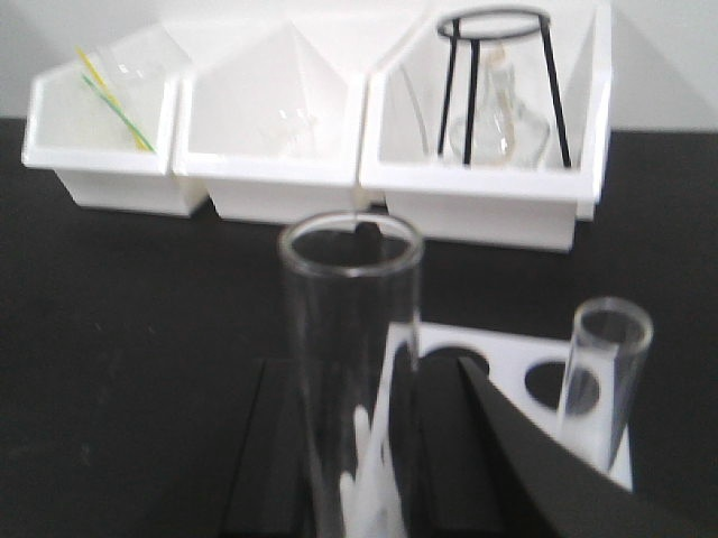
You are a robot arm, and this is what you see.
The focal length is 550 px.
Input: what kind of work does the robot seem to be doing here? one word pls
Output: Labwork
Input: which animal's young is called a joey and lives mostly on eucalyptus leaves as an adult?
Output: The koala
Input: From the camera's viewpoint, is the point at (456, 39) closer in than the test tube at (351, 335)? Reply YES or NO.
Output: NO.
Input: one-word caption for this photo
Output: Glassware
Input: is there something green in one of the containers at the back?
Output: Yes, a thin green stick
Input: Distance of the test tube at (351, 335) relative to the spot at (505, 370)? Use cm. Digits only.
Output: 11.9
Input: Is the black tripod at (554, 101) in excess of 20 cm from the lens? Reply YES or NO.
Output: YES.
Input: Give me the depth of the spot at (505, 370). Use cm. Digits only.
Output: 18.8
